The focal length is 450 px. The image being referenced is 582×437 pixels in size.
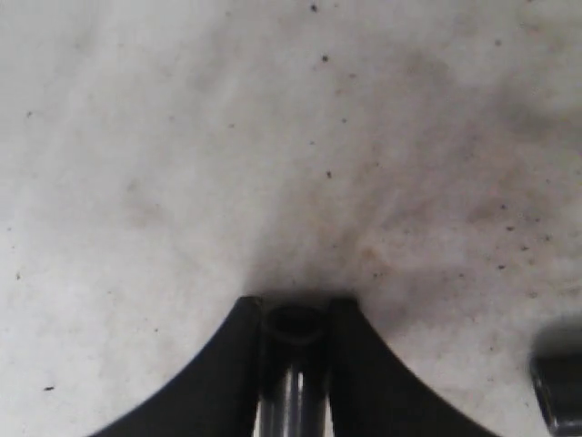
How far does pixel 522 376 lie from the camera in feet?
0.39

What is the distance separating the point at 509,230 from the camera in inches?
4.03

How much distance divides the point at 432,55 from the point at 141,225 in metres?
0.08

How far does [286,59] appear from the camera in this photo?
0.09 meters

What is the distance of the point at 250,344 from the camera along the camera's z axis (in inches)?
3.53

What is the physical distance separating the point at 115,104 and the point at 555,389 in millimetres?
120

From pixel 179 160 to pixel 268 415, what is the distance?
6.4cm

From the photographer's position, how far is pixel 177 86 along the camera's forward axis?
0.10 m

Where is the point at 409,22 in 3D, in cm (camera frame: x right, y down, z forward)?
(2.3, -3.4, 8.8)

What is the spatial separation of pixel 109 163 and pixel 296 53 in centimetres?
5.4

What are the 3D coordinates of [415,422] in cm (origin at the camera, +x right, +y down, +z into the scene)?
(1.7, 3.2, 6.4)

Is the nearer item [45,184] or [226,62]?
[226,62]

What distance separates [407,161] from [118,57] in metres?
0.07

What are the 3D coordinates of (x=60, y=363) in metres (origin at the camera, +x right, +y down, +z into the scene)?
(-0.073, 0.052, 0.144)

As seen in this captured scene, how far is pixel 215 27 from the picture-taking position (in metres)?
0.09

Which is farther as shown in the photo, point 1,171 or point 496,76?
point 1,171

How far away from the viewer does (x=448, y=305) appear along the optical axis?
113 mm

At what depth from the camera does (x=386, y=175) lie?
10.1 cm

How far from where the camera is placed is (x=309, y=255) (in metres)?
0.11

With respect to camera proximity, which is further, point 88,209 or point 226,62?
point 88,209
